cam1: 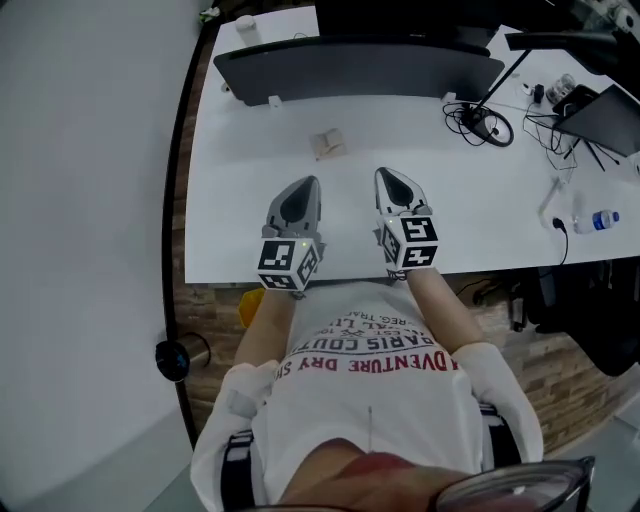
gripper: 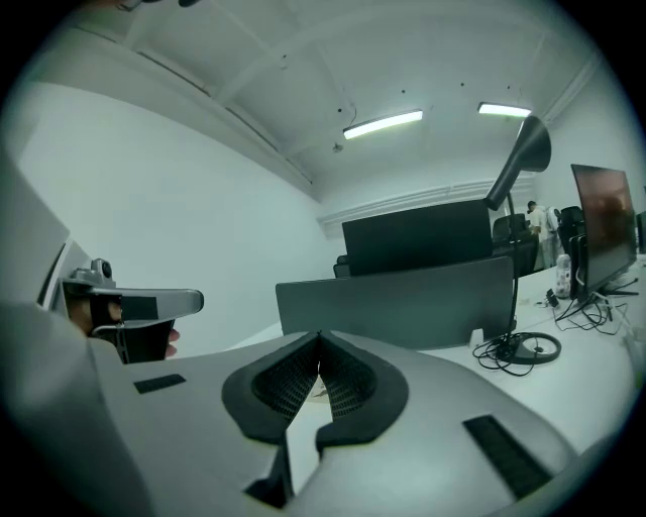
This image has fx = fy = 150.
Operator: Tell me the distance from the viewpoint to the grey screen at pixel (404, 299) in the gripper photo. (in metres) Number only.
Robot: 0.40
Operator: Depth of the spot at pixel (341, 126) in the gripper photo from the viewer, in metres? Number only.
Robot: 2.11
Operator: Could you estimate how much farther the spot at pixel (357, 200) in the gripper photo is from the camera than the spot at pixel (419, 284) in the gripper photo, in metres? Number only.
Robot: 2.86
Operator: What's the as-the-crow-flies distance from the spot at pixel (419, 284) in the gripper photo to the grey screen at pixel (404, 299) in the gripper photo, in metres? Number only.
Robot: 0.06
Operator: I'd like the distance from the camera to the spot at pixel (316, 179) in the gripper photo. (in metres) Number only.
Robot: 3.71
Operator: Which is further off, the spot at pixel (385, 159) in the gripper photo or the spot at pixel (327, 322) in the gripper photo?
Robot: spot at pixel (385, 159) in the gripper photo
